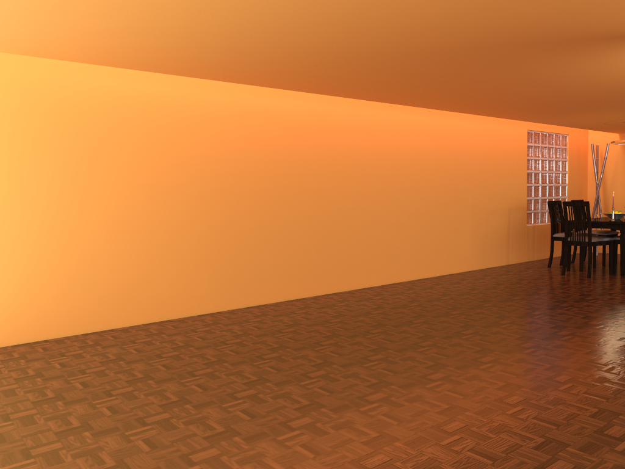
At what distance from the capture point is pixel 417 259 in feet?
18.9

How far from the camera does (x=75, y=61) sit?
3166 mm

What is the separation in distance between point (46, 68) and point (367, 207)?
299 centimetres

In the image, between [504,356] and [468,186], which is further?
[468,186]

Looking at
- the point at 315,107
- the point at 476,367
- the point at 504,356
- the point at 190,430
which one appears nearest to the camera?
the point at 190,430

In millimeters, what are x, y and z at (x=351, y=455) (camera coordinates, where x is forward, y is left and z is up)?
(1869, -134, -762)

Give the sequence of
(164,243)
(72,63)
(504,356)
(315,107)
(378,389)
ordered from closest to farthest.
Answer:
1. (378,389)
2. (504,356)
3. (72,63)
4. (164,243)
5. (315,107)

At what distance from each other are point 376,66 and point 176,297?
220 cm

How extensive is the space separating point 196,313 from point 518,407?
2619 millimetres

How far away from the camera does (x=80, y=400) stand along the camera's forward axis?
95.9 inches

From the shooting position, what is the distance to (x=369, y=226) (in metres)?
5.31

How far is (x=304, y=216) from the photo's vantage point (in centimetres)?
481

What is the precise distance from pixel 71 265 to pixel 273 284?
1.65m

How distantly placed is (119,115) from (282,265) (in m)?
1.79

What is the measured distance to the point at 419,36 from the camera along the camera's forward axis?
2.82m

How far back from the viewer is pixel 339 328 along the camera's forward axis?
3.68 metres

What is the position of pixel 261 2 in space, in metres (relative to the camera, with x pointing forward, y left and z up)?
(2.28, 0.21, 0.98)

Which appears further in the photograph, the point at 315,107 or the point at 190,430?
the point at 315,107

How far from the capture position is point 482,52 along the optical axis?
3.16 m

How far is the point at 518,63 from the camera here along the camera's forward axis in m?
3.44

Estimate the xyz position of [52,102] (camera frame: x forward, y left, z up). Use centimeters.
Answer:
(350, 168, 85)

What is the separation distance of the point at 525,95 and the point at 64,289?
12.7ft

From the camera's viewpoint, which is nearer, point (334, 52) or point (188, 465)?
point (188, 465)
